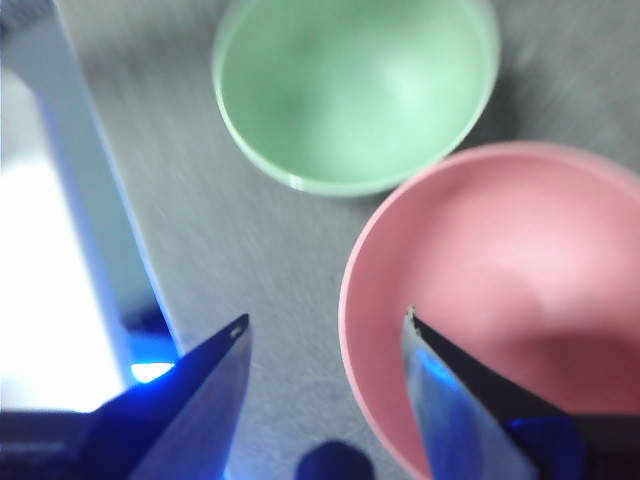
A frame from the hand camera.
(1) pointing line of jaws within 4 cm of the green bowl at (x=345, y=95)
Format: JSON
Solution: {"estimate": false}
(2) In this picture, how far from the camera is the green bowl? [cm] Format: JSON
Solution: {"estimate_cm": 29.1}
